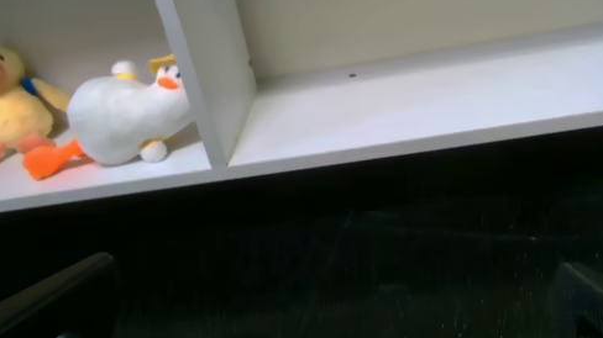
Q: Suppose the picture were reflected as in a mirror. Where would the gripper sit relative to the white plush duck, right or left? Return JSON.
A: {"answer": "left"}
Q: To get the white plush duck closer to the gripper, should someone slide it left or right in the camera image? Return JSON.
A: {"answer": "right"}
